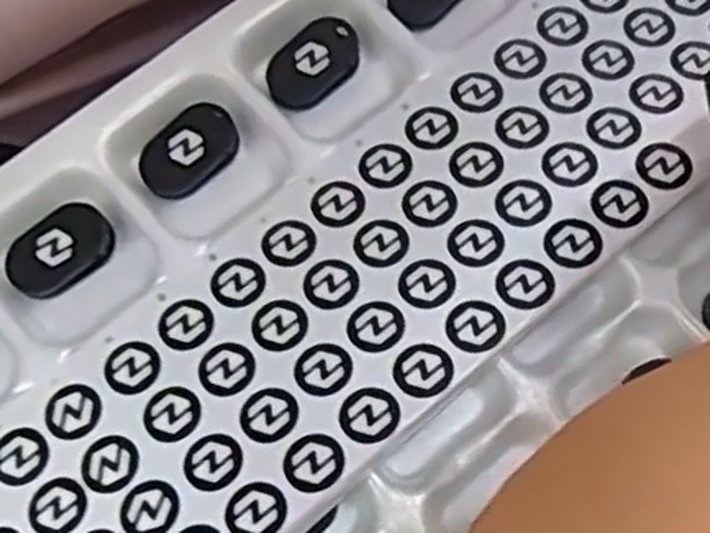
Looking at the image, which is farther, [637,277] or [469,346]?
[637,277]

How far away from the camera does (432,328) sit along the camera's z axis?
0.713ft

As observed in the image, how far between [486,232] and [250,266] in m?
0.060

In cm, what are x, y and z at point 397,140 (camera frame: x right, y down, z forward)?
(1.1, -3.3, 24.6)

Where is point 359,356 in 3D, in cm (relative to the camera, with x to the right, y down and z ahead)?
(0.1, 2.1, 21.5)

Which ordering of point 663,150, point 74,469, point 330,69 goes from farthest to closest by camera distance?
point 330,69 > point 663,150 > point 74,469

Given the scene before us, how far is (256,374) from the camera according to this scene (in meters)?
0.216

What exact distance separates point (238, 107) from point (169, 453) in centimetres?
9.9

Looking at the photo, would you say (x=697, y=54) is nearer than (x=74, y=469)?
No

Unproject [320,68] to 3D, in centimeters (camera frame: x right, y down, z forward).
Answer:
(-1.0, -5.5, 26.0)

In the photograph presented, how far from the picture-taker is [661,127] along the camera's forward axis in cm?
24.2

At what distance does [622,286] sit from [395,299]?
2.53 inches

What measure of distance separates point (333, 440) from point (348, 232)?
56 mm

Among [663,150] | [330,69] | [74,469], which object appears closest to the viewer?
[74,469]

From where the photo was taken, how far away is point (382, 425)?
0.671 feet

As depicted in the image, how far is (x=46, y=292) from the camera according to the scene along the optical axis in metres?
0.238

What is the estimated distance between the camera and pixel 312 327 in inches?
8.70

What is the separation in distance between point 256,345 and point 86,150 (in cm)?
7.3

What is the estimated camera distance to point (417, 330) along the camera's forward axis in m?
0.217

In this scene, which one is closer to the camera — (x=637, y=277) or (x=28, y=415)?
(x=28, y=415)

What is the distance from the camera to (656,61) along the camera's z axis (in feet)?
0.830

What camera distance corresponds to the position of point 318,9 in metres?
0.269

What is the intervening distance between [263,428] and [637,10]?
0.514 ft
